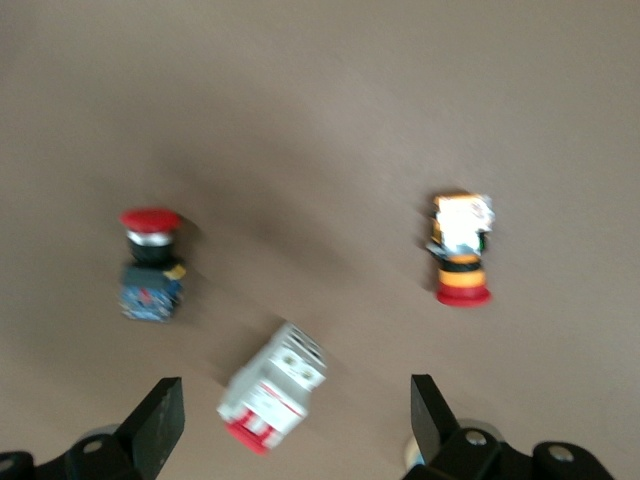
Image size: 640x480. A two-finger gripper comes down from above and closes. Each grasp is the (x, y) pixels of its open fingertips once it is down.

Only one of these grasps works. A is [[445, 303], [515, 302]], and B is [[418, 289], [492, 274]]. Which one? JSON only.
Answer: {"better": "B", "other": "finger_hits_object"}

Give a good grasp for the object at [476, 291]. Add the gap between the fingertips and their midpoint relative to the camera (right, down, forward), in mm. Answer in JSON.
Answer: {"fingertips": [[412, 248], [493, 242]], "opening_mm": 59, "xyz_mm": [96, 3, 282]}

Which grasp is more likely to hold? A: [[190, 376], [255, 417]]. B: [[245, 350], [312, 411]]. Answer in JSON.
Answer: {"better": "B", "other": "finger_hits_object"}

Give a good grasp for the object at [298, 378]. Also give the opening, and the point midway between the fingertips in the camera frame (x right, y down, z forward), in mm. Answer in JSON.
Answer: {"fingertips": [[238, 354], [304, 421]], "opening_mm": 72, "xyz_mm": [-36, 107, 281]}

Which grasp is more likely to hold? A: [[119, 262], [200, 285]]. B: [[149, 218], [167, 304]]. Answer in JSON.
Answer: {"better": "A", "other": "too_narrow"}

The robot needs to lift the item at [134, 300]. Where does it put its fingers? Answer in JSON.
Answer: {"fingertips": [[121, 260], [198, 265]]}

